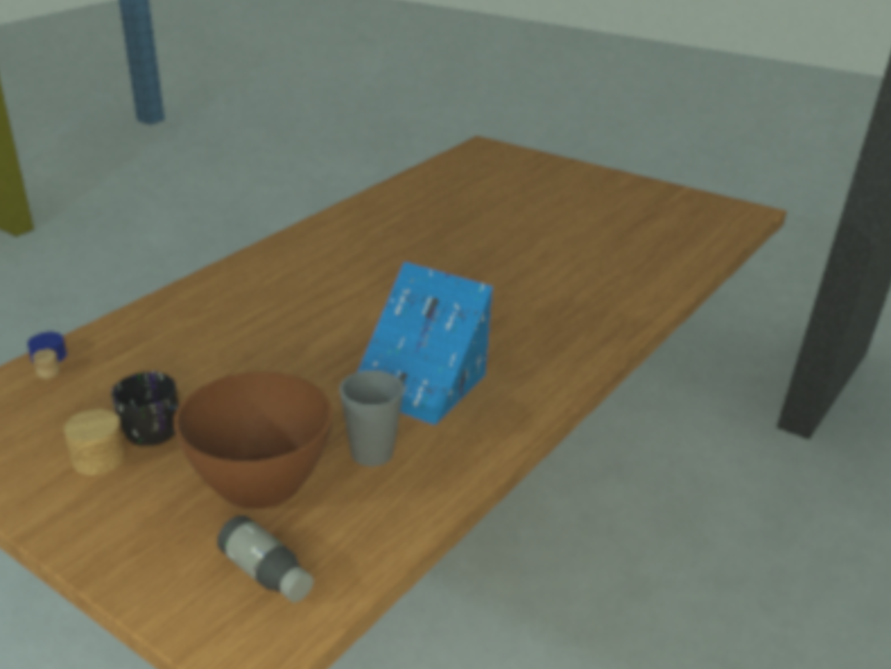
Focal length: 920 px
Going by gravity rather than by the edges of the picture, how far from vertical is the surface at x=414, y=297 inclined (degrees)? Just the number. 46
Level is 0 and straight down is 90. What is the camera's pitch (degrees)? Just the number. 31
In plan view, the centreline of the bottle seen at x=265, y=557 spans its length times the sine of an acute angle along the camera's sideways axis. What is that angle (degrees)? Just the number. 49
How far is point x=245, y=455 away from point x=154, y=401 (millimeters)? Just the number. 148
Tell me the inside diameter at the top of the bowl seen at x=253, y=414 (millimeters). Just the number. 160
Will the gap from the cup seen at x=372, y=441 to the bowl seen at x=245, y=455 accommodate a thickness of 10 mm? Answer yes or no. yes
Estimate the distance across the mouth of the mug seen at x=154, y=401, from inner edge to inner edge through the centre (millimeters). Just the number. 70
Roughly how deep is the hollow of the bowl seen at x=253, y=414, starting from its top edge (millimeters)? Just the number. 90
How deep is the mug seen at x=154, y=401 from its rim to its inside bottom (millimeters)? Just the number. 59
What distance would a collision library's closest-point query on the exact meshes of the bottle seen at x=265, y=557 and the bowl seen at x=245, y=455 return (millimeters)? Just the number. 27
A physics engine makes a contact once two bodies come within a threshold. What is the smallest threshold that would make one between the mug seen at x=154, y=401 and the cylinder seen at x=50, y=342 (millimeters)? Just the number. 182
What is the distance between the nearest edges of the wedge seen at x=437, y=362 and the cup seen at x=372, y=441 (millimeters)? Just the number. 61
